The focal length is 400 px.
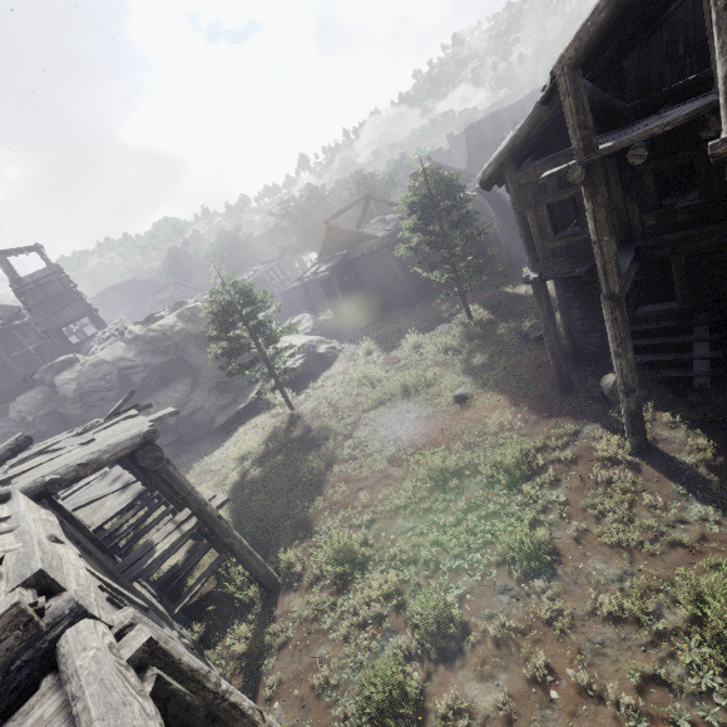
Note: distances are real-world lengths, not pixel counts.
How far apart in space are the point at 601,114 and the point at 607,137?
0.50 m

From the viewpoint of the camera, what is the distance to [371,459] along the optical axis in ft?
47.8

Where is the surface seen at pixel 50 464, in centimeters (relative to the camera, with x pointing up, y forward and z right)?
(-213, 863, -661)

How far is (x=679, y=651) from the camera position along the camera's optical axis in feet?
20.3

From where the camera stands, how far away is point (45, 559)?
15.8ft

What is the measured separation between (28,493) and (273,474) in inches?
363

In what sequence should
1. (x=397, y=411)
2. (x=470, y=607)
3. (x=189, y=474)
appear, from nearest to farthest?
(x=470, y=607)
(x=397, y=411)
(x=189, y=474)

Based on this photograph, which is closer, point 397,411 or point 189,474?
point 397,411

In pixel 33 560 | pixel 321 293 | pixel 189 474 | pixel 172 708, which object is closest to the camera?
pixel 172 708

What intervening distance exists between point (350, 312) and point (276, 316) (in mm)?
14468

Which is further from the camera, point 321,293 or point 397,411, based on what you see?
point 321,293

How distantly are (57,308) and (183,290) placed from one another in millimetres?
42923

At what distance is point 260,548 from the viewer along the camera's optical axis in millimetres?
12662

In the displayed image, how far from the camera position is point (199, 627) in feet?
35.6

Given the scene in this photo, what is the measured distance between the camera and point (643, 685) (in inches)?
240

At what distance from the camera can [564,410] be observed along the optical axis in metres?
12.8

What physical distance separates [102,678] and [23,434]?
11.0 meters

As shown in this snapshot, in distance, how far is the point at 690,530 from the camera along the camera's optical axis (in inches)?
310

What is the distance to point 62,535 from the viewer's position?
253 inches

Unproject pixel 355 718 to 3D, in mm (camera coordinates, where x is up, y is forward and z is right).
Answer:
(-6395, 7277, -141)

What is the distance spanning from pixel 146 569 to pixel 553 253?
13.1 meters

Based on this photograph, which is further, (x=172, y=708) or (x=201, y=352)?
(x=201, y=352)

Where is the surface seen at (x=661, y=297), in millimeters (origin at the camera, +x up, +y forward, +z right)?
(2429, 14499, 10939)
